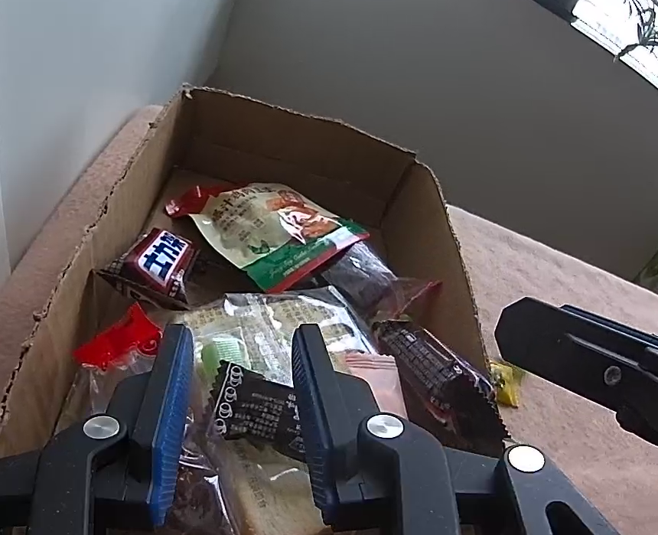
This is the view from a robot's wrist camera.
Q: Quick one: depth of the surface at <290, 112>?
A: 283 mm
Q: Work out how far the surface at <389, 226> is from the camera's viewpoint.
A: 321 mm
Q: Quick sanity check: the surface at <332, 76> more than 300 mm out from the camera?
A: yes
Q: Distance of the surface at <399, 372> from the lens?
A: 184 mm
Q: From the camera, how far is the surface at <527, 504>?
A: 65 mm
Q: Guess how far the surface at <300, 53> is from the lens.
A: 708 mm
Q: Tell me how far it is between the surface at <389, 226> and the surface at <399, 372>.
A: 154 mm
